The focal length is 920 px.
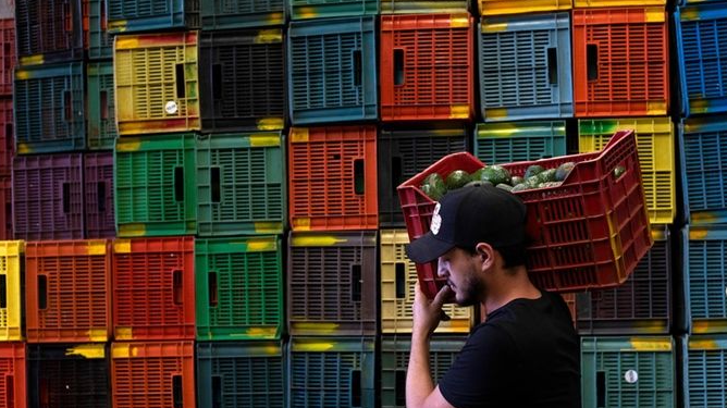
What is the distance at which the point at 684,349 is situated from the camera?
5.17 metres

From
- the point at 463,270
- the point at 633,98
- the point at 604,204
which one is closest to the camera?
the point at 463,270

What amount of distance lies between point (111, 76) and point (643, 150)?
3.39 m

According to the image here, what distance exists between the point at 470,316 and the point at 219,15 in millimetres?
2390

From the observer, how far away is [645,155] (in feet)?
17.3

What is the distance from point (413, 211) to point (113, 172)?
297 cm

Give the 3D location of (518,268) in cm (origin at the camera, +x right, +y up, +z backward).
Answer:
(47, -20, -281)

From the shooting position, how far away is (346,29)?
551 cm

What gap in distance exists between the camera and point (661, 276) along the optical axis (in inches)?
206

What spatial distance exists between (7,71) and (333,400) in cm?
325

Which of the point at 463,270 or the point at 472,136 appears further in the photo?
the point at 472,136

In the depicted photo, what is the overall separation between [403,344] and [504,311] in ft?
9.12

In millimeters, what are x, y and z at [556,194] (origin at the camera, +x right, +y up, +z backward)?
(695, 35, -3313)

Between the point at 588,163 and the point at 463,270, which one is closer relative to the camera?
the point at 463,270

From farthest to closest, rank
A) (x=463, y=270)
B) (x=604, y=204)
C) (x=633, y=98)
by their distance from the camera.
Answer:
1. (x=633, y=98)
2. (x=604, y=204)
3. (x=463, y=270)

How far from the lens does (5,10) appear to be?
7.14 m

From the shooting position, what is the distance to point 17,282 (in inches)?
232

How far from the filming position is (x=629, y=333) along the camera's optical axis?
5235 mm

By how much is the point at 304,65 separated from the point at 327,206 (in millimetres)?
859

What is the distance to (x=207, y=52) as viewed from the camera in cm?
572

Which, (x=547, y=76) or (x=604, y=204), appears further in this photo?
(x=547, y=76)

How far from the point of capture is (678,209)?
534cm

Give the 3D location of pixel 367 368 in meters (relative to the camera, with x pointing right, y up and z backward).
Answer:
(0.02, -0.96, -5.39)
